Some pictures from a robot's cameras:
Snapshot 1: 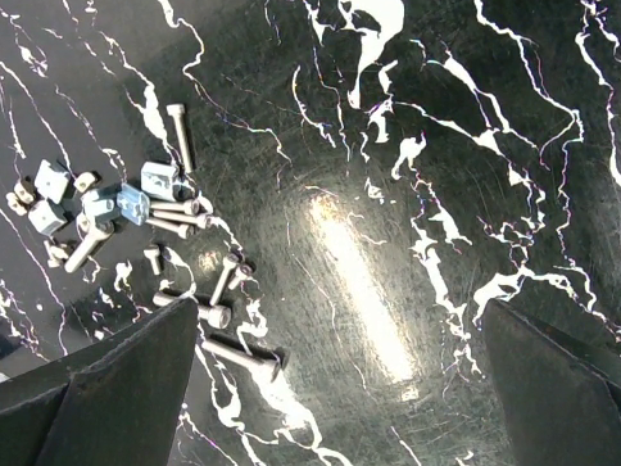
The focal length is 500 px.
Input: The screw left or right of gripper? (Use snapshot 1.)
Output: Left
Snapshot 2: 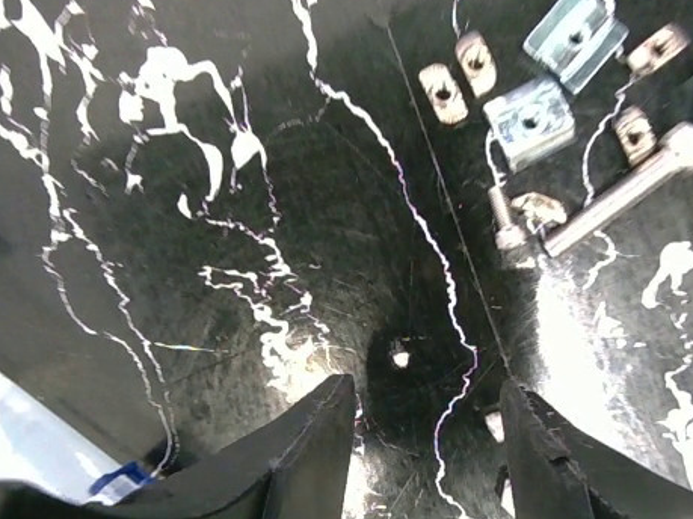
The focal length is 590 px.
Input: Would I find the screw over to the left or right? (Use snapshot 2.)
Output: Right
